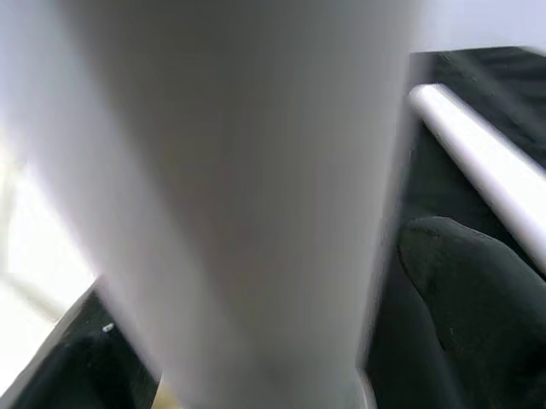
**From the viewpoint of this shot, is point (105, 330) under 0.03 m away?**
No

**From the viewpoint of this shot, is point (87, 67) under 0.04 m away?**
No

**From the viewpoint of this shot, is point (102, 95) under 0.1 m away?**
Yes

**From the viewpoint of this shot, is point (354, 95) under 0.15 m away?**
Yes

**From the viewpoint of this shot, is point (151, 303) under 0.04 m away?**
No

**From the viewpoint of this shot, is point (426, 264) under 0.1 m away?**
Yes

